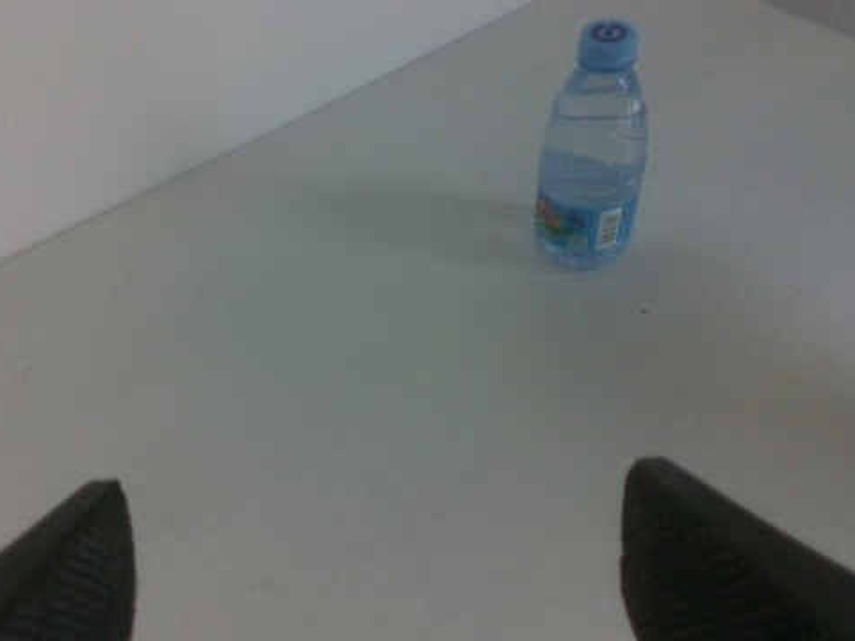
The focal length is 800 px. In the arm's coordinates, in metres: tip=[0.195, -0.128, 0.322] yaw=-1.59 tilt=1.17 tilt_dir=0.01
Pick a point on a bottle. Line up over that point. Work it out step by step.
Bottle: at (592, 152)
Spot straight below the gripper: below the picture
Gap right in the picture: about 0.123 m
Gap up in the picture: about 0.343 m
Picture right, in the arm's axes = (cos(yaw), sin(yaw)) = (cos(-1.59), sin(-1.59)) = (-0.019, -1.000)
Picture up, in the arm's axes = (-sin(yaw), cos(yaw)) = (1.000, -0.019)
Move = gap right * picture right + gap up * picture up = 0.123 * (-0.019, -1.000) + 0.343 * (1.000, -0.019) = (0.341, -0.130) m
Target = tip + move = (0.195, -0.128) + (0.341, -0.130) = (0.536, -0.258) m
Length of the move = sqrt(0.341^2 + (-0.130)^2) = 0.365 m
Lined up already (within 0.02 m)? 0.365 >= 0.02, so no
